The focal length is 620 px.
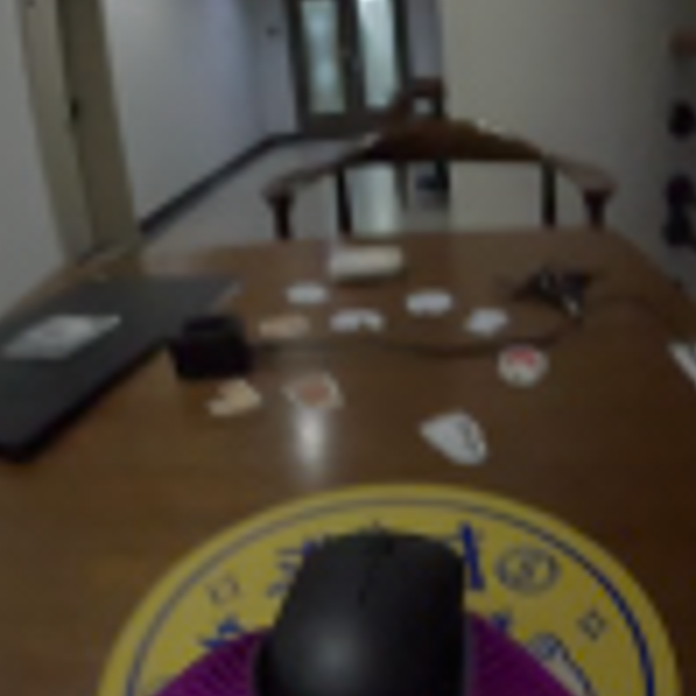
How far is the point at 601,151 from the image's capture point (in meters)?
1.399

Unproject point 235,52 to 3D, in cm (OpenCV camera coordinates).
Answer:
(-114.9, -304.9, 573.3)

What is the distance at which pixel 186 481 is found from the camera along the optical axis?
12.92 inches

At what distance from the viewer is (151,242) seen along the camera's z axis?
381.8 cm

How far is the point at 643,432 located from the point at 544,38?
4.476ft

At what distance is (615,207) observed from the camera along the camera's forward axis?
4.745 ft

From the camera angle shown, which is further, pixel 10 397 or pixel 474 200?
pixel 474 200

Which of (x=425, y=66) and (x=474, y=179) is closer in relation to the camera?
(x=474, y=179)

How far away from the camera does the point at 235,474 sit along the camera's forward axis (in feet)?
1.083

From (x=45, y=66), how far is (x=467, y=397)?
3491 millimetres

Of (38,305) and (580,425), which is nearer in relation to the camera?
(580,425)

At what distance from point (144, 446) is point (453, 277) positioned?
1.091 ft

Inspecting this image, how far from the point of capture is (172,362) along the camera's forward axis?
0.431m

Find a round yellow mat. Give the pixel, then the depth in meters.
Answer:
(172, 643), 0.224 meters

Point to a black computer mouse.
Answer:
(362, 650)

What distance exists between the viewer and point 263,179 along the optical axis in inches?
210.35

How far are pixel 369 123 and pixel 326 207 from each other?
3122 mm

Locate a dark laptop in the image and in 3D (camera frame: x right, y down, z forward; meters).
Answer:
(10, 369), at (-0.282, 0.012, 0.460)

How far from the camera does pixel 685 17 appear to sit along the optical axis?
1218 mm

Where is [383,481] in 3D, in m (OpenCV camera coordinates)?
(0.018, 0.068, 0.311)
